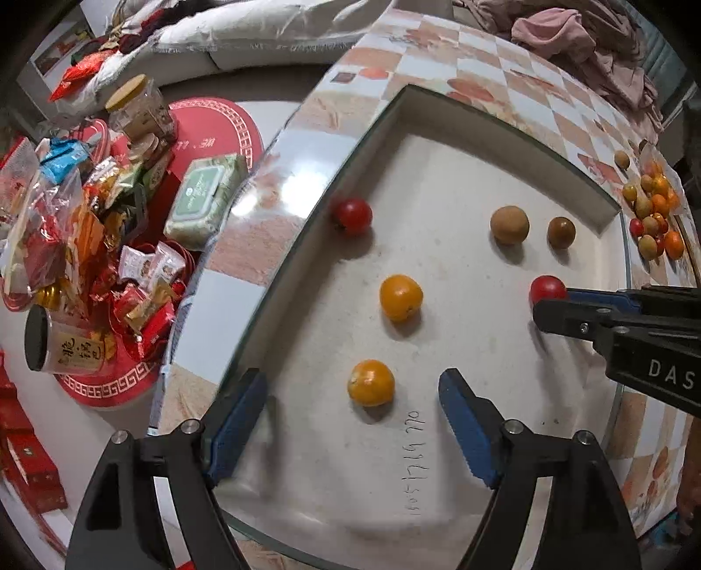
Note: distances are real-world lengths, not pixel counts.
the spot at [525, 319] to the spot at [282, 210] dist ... 16.5 cm
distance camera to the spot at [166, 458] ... 5.5 cm
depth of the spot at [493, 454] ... 6.2 cm
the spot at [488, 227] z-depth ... 15.5 cm
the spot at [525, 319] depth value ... 13.8 cm
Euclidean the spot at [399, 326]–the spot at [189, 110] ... 72.9 cm
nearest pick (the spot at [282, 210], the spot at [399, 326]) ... the spot at [399, 326]
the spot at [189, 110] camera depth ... 46.2 cm
